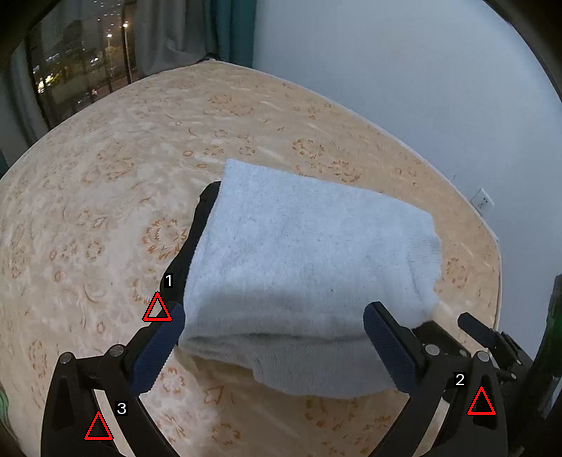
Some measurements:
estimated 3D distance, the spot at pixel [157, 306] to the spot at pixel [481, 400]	11.6 inches
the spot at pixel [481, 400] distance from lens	1.9 inches
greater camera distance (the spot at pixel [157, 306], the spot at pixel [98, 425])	The spot at pixel [157, 306]
